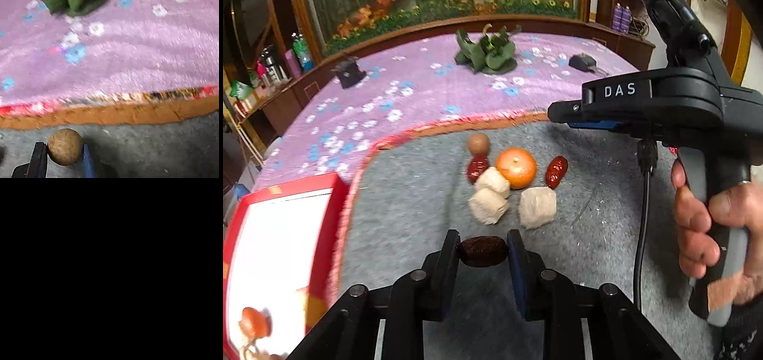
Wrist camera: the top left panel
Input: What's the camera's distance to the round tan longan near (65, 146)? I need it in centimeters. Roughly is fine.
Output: 11 cm.
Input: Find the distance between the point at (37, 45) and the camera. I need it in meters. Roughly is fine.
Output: 0.25 m.
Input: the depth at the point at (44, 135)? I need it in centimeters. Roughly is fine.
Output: 16 cm.
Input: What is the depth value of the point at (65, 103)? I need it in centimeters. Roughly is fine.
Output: 17 cm.
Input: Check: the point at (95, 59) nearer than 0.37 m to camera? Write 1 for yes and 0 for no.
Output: 1
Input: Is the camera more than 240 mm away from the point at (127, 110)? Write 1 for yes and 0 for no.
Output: 0
